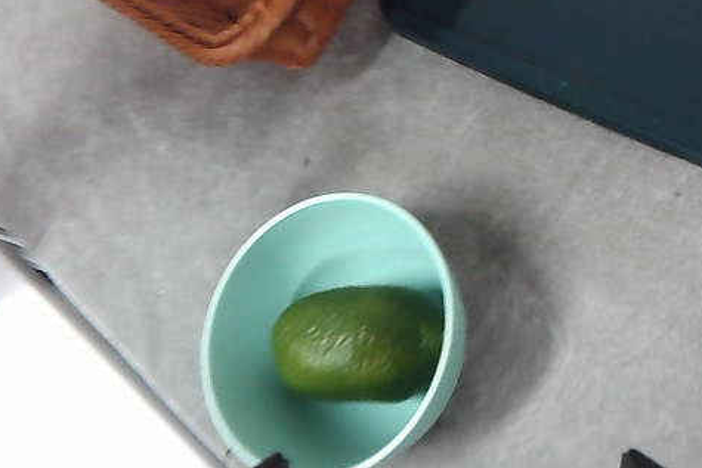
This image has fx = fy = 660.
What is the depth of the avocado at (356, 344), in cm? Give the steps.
Real span: about 4.7 cm
Opposite edges: (356, 401), (358, 287)
Span in pixels = sqrt((358 - 356)^2 + (401 - 287)^2) = 114 px
Depth = focal length * real span / span in pixels = 660 * 4.7 / 114 = 27.2 cm
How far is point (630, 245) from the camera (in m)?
0.285
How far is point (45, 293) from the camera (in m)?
0.432
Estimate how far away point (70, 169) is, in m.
0.448
